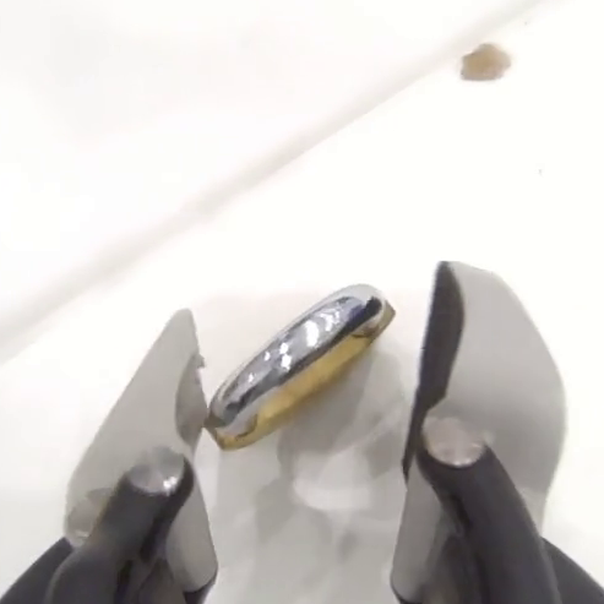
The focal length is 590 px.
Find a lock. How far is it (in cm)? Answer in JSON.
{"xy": [298, 358], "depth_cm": 11.0}
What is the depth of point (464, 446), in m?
0.072
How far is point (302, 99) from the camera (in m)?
0.164
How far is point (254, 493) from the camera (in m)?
0.148
